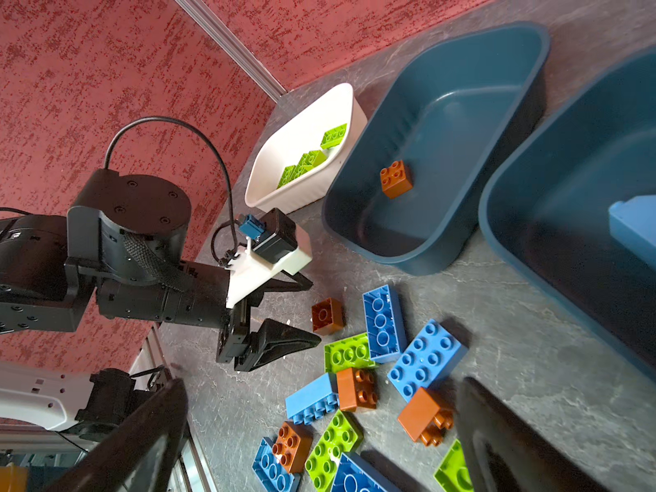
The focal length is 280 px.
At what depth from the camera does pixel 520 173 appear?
213 millimetres

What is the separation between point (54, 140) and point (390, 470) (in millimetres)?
813

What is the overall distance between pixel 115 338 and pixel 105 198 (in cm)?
70.1

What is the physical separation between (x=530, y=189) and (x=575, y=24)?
206mm

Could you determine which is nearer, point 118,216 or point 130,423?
point 130,423

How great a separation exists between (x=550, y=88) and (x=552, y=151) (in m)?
0.118

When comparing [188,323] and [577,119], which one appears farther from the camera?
[188,323]

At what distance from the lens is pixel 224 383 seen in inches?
17.10

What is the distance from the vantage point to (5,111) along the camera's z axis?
510 millimetres

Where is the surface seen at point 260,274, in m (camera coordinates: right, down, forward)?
(-0.058, 0.023, 0.235)

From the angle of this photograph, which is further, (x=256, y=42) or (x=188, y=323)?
(x=256, y=42)

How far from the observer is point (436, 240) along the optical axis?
22.3cm

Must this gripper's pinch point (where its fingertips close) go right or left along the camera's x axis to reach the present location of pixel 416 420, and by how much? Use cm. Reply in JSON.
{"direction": "right", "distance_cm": 7.1}

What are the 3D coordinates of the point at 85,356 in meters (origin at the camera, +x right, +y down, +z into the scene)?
(-0.600, 0.256, 0.663)

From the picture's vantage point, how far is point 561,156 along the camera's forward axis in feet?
0.711

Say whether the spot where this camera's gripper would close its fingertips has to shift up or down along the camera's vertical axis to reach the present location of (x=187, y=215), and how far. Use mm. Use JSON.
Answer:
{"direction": "up", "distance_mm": 70}

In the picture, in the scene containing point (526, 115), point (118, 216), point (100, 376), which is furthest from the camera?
point (100, 376)

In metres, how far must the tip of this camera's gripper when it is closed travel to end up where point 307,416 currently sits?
0.222

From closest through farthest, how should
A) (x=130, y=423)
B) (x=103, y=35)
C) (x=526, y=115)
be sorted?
(x=130, y=423)
(x=526, y=115)
(x=103, y=35)

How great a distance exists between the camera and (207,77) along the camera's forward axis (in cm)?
72.5

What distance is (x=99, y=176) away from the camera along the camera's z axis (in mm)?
190

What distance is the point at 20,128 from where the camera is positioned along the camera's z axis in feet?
1.724

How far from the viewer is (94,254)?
0.196m

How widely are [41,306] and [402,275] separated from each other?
0.310 m

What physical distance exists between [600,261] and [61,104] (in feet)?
2.914

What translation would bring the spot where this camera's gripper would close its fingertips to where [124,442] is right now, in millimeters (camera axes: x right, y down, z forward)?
(-47, -2, -26)

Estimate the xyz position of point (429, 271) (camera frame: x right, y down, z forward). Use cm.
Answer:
(9.5, 2.2, 26.7)
